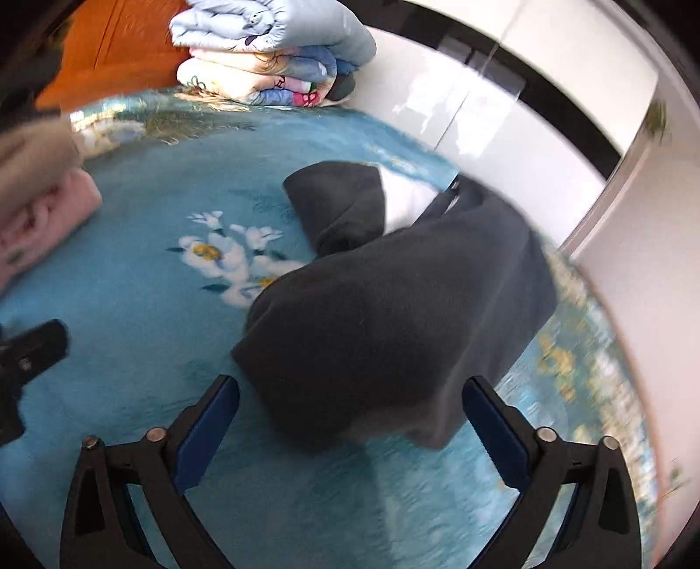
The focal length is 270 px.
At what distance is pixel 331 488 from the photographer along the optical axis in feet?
0.332

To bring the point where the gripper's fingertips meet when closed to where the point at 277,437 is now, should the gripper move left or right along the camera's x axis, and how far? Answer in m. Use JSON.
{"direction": "left", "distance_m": 0.034}

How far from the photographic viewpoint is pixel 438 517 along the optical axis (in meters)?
0.104

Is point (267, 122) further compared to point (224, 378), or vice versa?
point (267, 122)

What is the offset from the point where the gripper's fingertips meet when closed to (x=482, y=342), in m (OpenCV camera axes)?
(0.084, -0.010, 0.027)

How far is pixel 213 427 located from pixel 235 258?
125 millimetres

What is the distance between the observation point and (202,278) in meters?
0.151

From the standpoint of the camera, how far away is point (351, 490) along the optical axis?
10.4cm

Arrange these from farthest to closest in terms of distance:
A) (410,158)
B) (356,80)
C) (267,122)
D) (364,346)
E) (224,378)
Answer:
(356,80) > (410,158) > (267,122) > (364,346) > (224,378)

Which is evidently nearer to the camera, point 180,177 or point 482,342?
point 482,342

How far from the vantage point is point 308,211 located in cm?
21.5

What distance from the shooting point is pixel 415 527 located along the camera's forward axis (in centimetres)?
9.7

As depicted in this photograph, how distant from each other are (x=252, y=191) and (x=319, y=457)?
0.235m

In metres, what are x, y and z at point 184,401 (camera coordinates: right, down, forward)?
(-0.077, 0.046, 0.101)

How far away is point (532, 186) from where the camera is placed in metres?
1.199

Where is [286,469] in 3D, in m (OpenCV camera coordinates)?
(-0.028, 0.075, 0.101)

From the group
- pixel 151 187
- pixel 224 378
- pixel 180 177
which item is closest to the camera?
pixel 224 378

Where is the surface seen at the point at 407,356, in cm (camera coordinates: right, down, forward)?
(2.5, 2.5, 11.5)

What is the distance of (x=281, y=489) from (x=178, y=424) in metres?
0.057

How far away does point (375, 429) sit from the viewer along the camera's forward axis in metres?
0.110

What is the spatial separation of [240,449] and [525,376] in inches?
9.99

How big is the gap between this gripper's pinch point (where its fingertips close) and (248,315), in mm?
65

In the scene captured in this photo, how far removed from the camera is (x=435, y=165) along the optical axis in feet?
2.342

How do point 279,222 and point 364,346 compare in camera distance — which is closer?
point 364,346

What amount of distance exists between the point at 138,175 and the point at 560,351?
560mm

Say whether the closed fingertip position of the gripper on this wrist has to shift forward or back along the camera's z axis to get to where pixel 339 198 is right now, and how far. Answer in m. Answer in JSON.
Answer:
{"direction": "forward", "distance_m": 0.080}

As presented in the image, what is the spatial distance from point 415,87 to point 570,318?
4.531 feet
